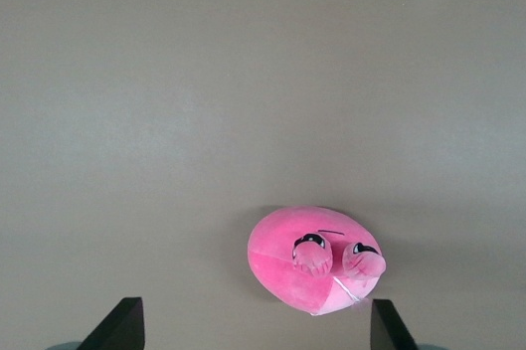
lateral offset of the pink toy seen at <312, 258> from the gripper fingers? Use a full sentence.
Centering the tool tip on the pink toy seen at <312, 258> calls for a sideways translation of 0.045 m to the right.
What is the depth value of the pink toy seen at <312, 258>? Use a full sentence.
Looking through the camera, the pink toy seen at <312, 258> is about 0.436 m away.
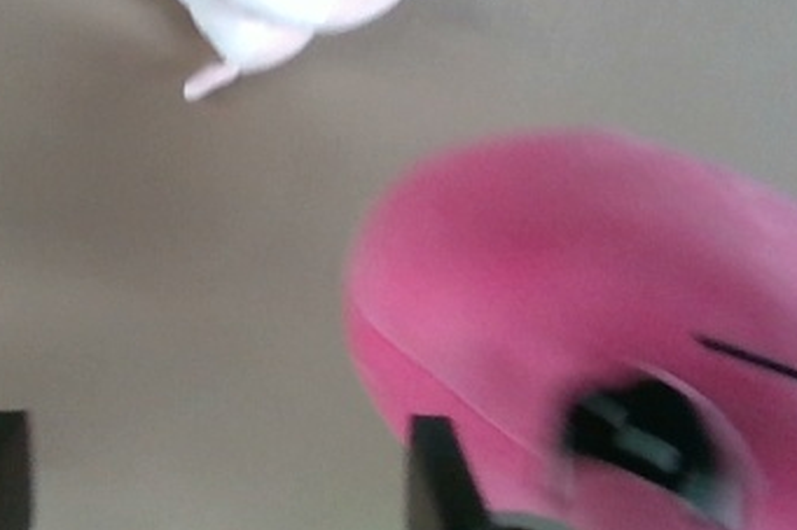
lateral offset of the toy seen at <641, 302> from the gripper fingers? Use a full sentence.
Centering the tool tip on the toy seen at <641, 302> calls for a sideways translation of 0.134 m to the right.
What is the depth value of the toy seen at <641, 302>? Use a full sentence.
Looking through the camera, the toy seen at <641, 302> is about 0.304 m away.
